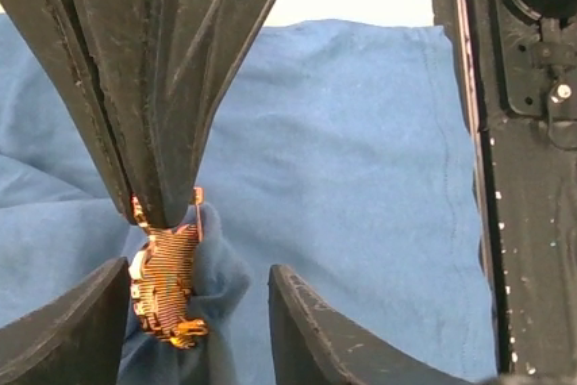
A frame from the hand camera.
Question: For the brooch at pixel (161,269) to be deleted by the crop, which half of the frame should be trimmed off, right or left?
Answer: left

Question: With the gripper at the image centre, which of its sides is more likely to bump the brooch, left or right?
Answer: left

